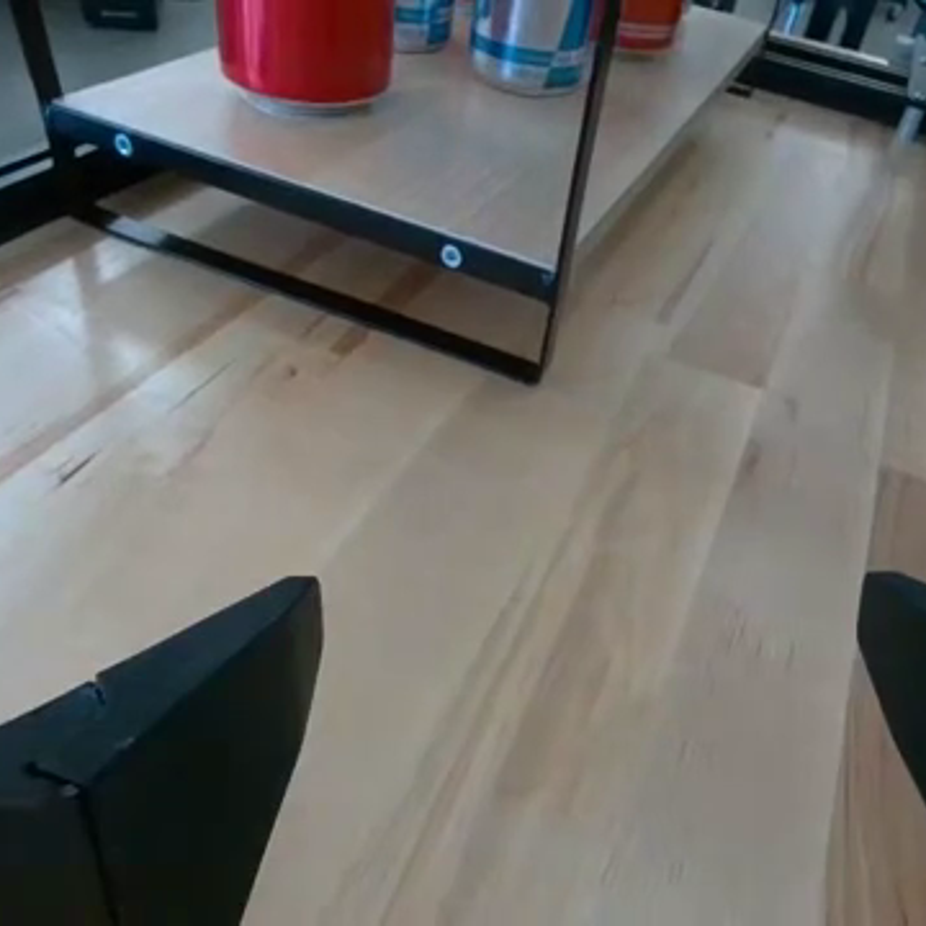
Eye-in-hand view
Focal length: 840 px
Left or right: where is the red can near <302, 47> relative to the jaws? Tell me briefly.
Answer:
My answer: left.
If I wanted my jaws lined up with the black frame rail near <73, 129>, how far would I slide sideways? [cm] Tell me briefly.
Answer:
From here, 17.2 cm to the left.
how far away is the black frame rail near <73, 129> from the camera in this shot
[cm] Tell me briefly.
Answer:
Roughly 29.7 cm from the viewpoint.
